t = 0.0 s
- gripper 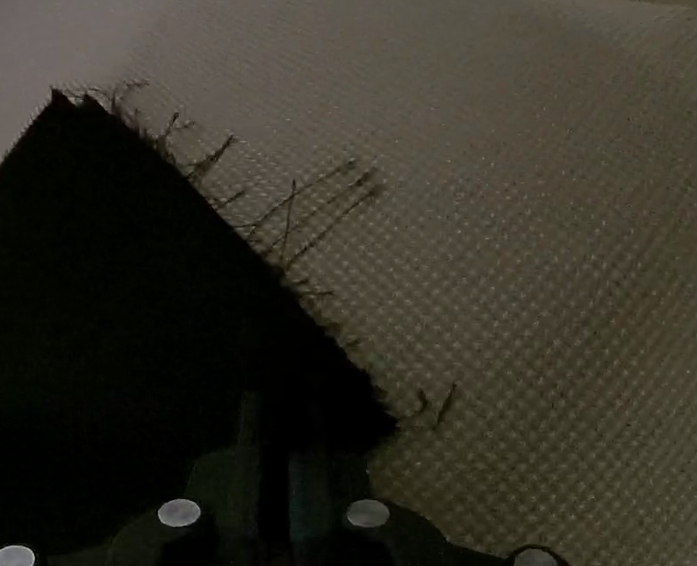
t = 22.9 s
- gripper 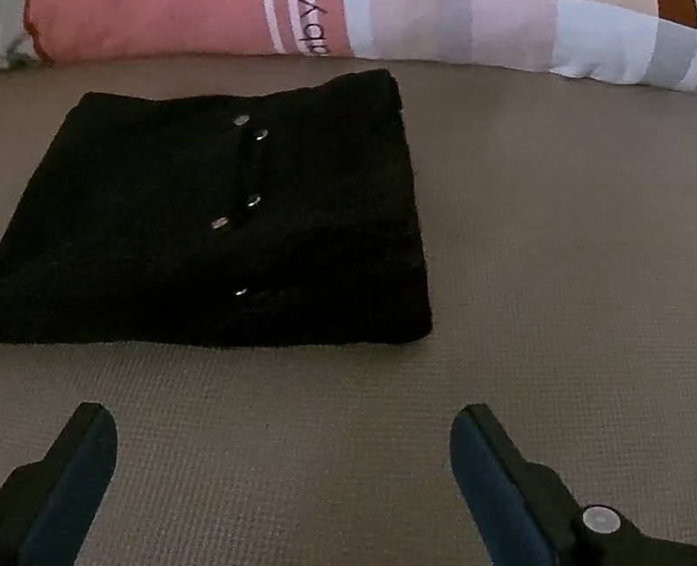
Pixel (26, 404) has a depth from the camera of 24cm.
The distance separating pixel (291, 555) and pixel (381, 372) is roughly 10cm.
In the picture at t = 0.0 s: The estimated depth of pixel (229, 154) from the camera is 14cm.
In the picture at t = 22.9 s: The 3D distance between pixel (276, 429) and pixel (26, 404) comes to 13cm.
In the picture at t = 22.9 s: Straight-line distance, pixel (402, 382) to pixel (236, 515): 10cm.
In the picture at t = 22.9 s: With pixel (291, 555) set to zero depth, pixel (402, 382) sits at 6cm.
